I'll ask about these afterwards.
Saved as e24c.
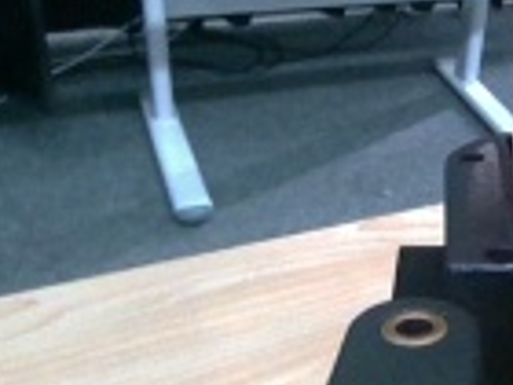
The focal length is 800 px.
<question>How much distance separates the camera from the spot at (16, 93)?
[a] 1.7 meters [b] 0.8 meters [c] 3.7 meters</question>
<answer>a</answer>
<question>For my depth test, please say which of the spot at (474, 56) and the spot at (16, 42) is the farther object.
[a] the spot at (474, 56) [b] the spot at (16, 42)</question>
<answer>a</answer>
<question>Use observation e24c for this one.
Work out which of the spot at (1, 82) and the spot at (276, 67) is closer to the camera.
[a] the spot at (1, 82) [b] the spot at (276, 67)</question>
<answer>a</answer>
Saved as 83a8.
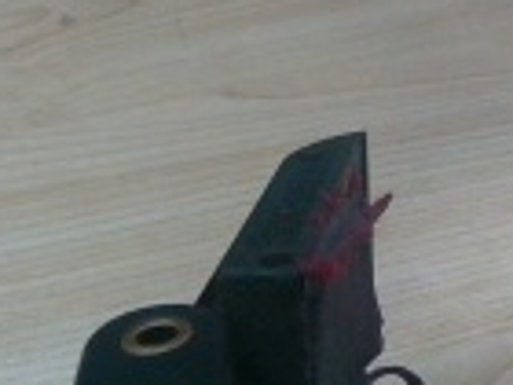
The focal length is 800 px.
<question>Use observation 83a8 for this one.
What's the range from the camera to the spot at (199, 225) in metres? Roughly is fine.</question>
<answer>0.2 meters.</answer>
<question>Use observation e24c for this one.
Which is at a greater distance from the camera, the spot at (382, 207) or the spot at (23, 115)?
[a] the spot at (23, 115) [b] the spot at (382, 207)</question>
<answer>a</answer>
